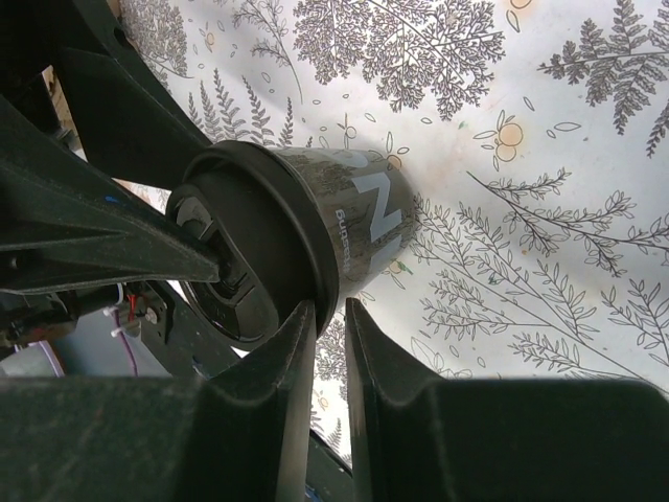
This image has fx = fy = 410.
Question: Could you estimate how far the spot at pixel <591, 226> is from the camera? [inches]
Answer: The camera is 6.7 in from the spot at pixel <591, 226>.

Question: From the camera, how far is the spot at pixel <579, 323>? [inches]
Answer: Maybe 7.2 in.

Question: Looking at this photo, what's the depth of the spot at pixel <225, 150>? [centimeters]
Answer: The camera is 14.8 cm from the spot at pixel <225, 150>.

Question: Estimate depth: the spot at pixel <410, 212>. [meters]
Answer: Approximately 0.214 m.

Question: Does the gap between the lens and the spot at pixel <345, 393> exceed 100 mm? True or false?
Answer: True

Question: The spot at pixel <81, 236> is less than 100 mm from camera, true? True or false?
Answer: False

